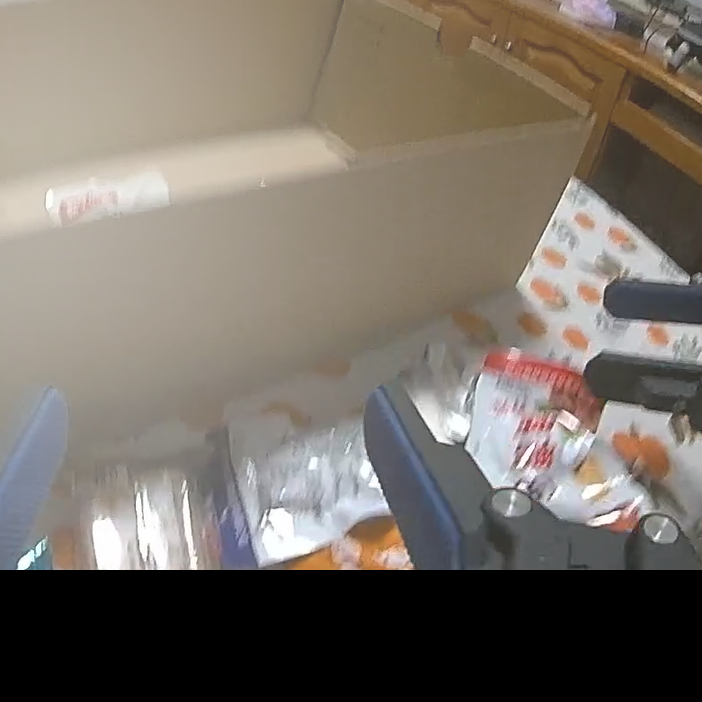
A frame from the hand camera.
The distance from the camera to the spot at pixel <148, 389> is 19.8 cm.
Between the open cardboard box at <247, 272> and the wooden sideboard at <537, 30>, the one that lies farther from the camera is the wooden sideboard.
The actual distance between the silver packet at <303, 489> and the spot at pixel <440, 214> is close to 12.3 cm.
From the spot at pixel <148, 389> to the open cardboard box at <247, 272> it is 6.4 cm.
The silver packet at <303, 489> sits 20.3 cm from the camera.
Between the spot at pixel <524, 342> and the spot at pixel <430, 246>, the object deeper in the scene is the spot at pixel <524, 342>.
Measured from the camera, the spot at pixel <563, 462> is 22.6 cm away.
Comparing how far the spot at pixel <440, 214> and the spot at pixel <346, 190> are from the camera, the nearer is the spot at pixel <346, 190>.
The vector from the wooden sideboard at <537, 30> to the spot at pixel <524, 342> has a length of 133.9 cm.
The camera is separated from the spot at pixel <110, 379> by 18.1 cm.
